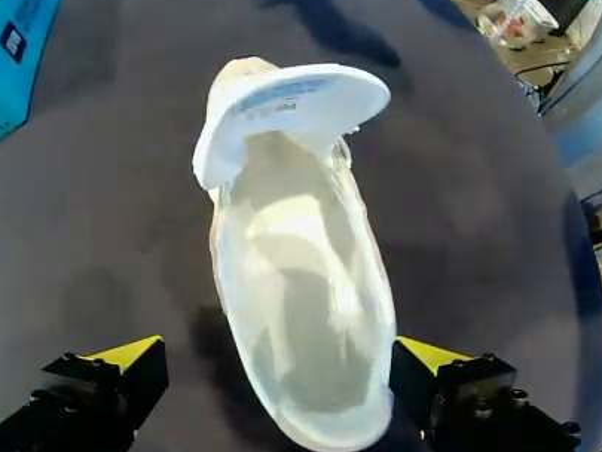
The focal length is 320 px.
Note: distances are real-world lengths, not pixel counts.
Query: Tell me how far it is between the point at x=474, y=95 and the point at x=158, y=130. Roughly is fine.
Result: 0.35 metres.
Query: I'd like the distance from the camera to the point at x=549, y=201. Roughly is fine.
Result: 0.28 metres.
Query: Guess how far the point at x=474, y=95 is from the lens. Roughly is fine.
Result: 0.31 metres.
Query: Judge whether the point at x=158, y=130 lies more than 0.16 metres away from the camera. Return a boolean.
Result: True
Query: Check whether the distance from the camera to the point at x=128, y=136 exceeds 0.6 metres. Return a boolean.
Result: False
